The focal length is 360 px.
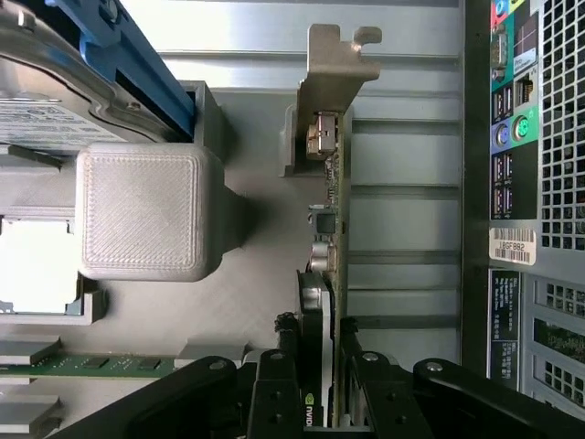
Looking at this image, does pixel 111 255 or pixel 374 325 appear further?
pixel 374 325

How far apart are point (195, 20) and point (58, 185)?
127mm

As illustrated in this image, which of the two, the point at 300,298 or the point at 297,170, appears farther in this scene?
the point at 297,170

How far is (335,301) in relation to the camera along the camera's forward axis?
13.8 cm

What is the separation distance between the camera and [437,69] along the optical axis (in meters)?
0.218

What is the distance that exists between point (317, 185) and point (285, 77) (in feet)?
0.226

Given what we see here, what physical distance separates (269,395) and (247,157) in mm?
152

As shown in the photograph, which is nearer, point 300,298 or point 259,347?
point 300,298

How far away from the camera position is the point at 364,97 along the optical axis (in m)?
0.218

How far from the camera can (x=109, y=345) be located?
0.686ft

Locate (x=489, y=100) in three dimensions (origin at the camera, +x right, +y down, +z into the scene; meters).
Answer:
(0.111, -0.069, 0.200)

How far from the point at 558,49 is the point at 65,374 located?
27.8 cm

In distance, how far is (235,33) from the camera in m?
0.217

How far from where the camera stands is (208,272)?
7.5cm

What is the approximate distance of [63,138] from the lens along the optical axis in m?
0.159

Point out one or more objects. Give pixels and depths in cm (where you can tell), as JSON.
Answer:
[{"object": "silver bracket", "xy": [335, 74], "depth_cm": 9.4}, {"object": "grey printed block", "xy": [147, 210], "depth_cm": 7.1}, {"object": "gpu", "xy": [331, 210]}]

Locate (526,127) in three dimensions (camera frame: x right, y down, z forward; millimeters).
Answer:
(114, -47, 173)

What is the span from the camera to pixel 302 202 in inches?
8.37
